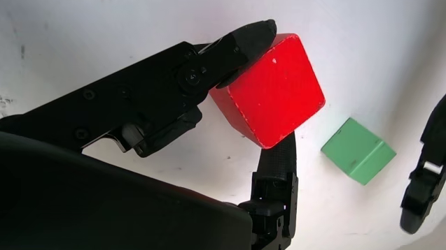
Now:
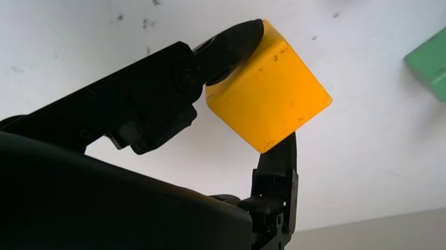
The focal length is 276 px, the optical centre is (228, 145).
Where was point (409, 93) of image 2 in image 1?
[338, 171]
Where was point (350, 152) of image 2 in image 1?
[302, 230]
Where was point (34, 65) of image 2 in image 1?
out of view
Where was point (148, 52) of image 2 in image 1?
hidden
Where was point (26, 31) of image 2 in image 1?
out of view
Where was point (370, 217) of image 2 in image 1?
out of view
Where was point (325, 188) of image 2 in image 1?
out of view
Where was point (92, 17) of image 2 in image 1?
out of view
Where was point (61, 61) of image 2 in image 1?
out of view
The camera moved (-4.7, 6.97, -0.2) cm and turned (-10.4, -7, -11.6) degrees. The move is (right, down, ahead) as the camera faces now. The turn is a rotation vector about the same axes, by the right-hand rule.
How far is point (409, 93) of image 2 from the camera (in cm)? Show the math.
Same point in image 1: (338, 171)
Lens distortion: small
Without the rotation = (338, 171) rotated by (10.4, 7, 11.6) degrees = (375, 147)
Disparity in y = 147 − 93 = 54 px
Pixels from centre = 147 − 145 = 2 px
Depth = (focal length × move down − pixels from centre × move ahead) ÷ disparity = (276 × 6.97 − 2 × (-0.2)) ÷ 54 = (1923.72 − (-0.4)) ÷ 54 = 1924.12 ÷ 54 = 35.6 cm
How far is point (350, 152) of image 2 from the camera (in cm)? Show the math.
Same point in image 1: (302, 230)
Lens distortion: small
Without the rotation = (302, 230) rotated by (10.4, 7, 11.6) degrees = (321, 196)
Disparity in y = 196 − 152 = 44 px
Pixels from centre = 196 − 145 = 51 px
Depth = (focal length × move down − pixels from centre × move ahead) ÷ disparity = (276 × 6.97 − 51 × (-0.2)) ÷ 44 = (1923.72 − (-10.2)) ÷ 44 = 1933.92 ÷ 44 = 44.0 cm
